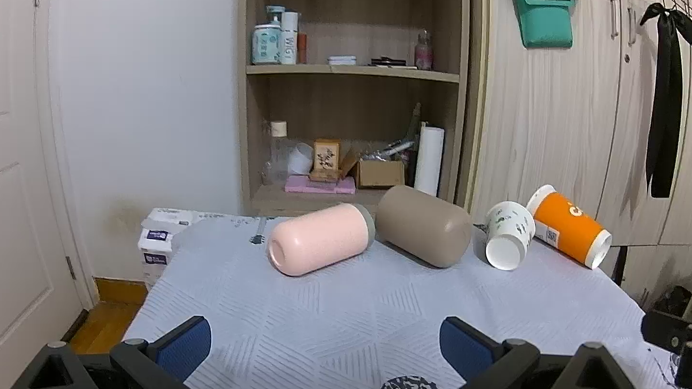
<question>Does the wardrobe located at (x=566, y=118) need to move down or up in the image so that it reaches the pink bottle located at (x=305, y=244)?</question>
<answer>down</answer>
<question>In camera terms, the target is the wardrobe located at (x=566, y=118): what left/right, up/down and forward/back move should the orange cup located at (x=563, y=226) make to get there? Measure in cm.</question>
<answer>right 19.5; up 24.8; forward 19.6</answer>
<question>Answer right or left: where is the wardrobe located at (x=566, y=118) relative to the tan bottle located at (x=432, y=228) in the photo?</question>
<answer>right</answer>
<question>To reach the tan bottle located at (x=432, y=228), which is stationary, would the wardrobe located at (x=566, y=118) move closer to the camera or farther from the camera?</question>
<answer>closer</answer>
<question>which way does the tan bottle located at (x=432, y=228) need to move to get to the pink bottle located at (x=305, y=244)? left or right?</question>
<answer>left</answer>
